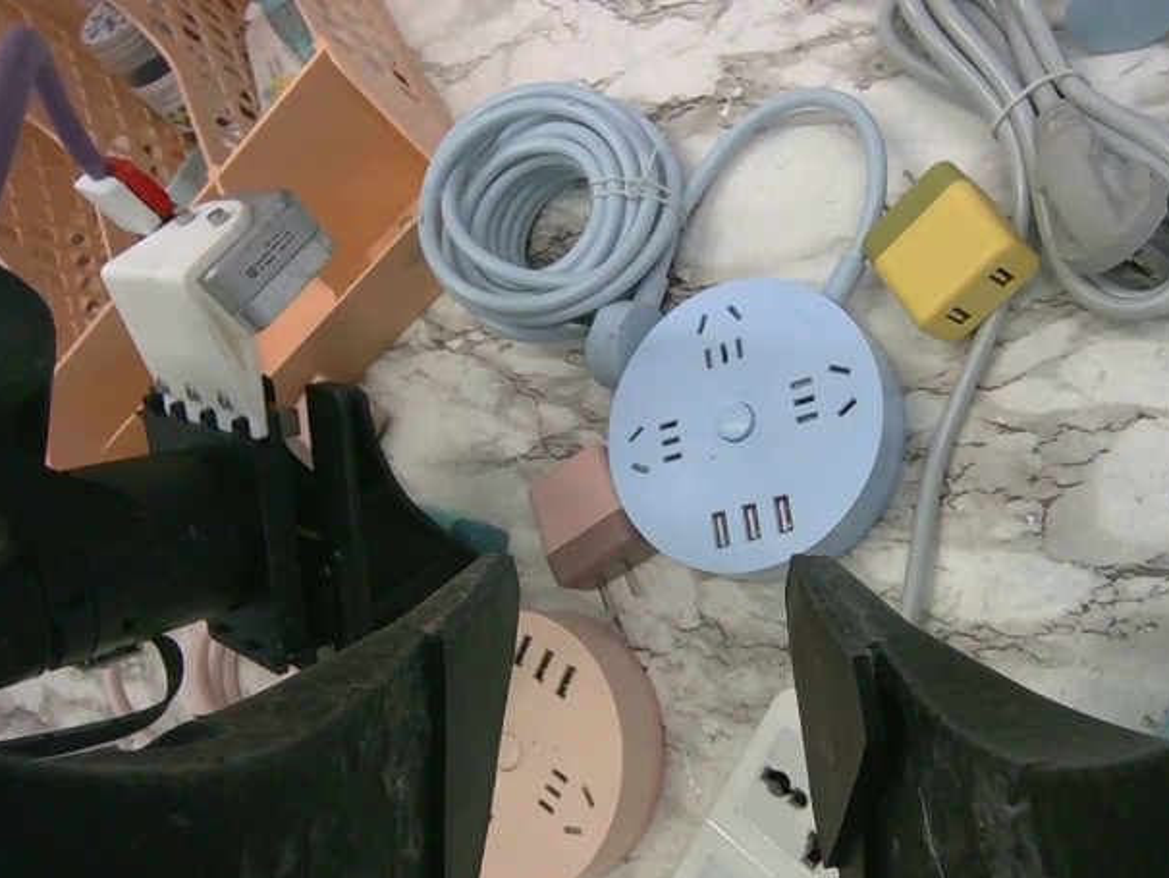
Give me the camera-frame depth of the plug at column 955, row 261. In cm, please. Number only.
26.5

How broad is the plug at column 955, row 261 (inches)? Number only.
1.6

